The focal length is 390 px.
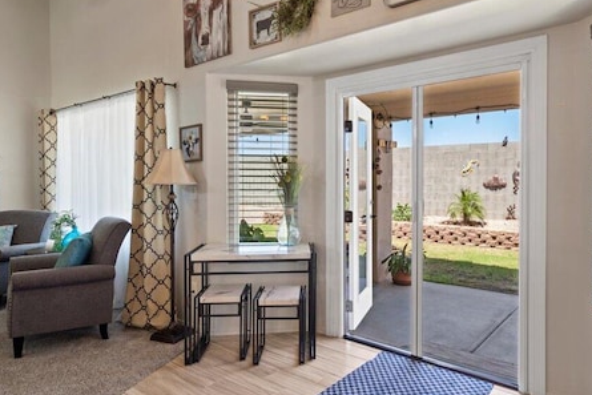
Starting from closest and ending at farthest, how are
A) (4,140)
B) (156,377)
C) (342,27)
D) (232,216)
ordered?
(342,27), (156,377), (232,216), (4,140)

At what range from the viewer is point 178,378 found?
2669 millimetres

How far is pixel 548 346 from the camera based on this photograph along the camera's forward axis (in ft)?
7.17

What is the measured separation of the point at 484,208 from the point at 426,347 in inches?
44.4

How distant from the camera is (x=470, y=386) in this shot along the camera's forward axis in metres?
2.38

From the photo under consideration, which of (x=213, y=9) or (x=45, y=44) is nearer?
(x=213, y=9)

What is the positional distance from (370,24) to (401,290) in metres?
2.39

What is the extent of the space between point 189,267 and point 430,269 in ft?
5.81

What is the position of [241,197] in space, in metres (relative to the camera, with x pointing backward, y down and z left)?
(-3.35, -0.01, 0.45)

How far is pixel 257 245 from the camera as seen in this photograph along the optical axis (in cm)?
327

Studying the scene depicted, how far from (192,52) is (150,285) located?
2045 millimetres

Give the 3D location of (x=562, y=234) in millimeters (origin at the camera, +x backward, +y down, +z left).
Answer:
(-2076, 210, -1505)

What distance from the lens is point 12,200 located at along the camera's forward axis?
516cm

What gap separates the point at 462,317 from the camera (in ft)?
10.5

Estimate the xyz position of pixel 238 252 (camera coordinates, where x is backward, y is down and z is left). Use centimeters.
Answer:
(-302, 41, 42)

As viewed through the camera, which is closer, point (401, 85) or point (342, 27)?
point (342, 27)

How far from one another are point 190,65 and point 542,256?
3052 millimetres

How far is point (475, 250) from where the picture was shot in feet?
9.28

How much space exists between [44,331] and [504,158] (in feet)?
11.5

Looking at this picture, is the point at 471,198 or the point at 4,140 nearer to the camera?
the point at 471,198

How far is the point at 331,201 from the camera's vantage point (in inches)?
123

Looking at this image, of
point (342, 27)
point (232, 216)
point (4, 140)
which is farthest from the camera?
point (4, 140)

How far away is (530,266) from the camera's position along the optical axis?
221cm
